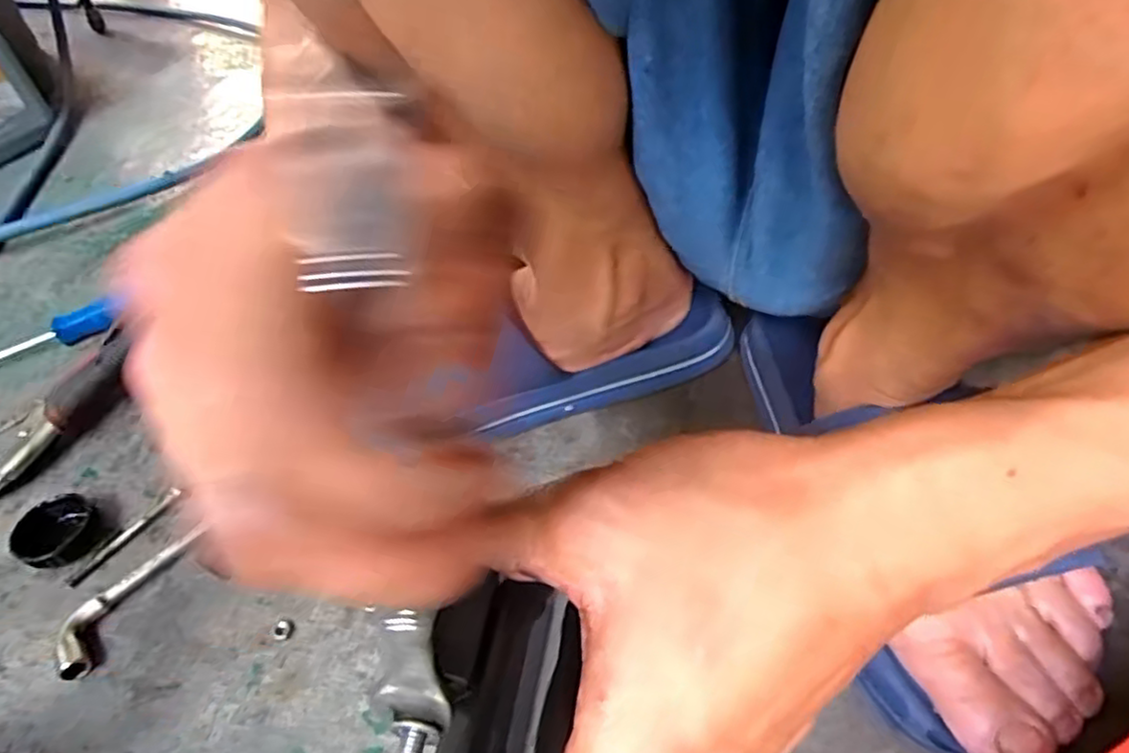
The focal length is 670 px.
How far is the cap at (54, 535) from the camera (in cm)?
41.2
